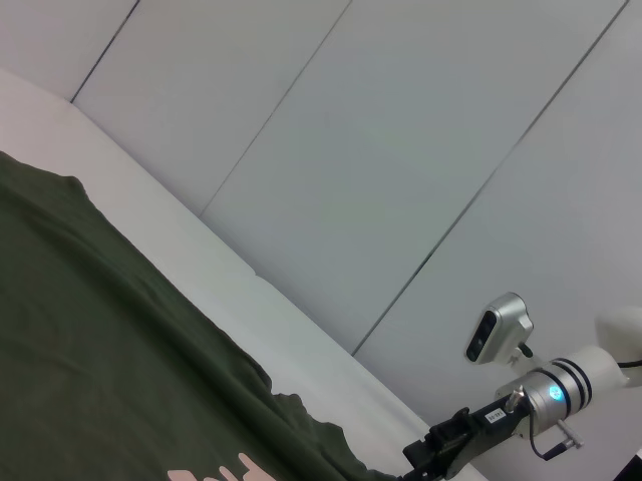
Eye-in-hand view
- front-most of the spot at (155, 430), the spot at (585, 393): the spot at (155, 430)
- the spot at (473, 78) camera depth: 93.6 centimetres
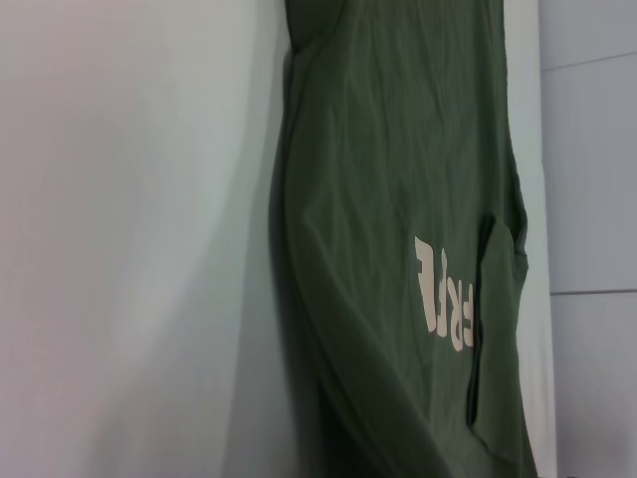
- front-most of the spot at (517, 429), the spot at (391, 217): the spot at (391, 217)
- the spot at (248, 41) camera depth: 20.5 centimetres
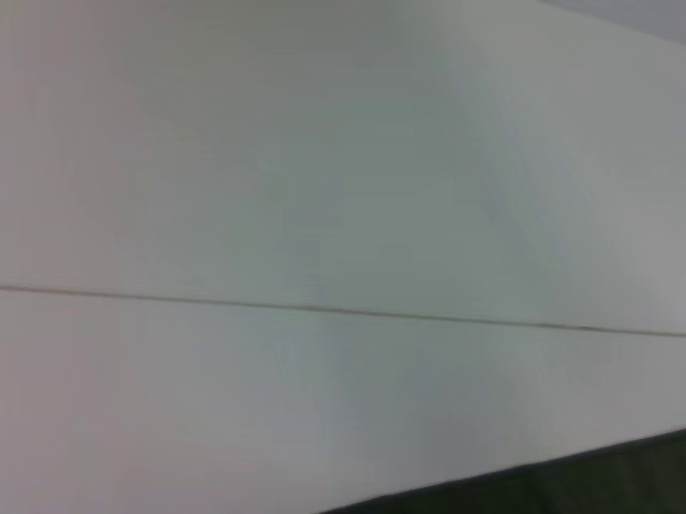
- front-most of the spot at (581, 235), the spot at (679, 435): the spot at (679, 435)
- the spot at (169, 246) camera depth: 32.7 centimetres
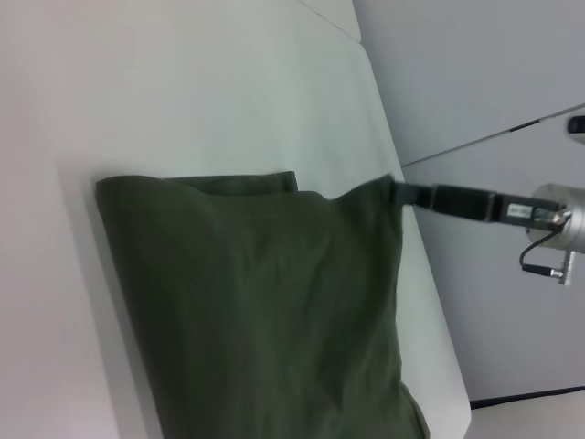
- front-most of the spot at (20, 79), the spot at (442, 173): the spot at (20, 79)
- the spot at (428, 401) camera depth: 66.9 centimetres
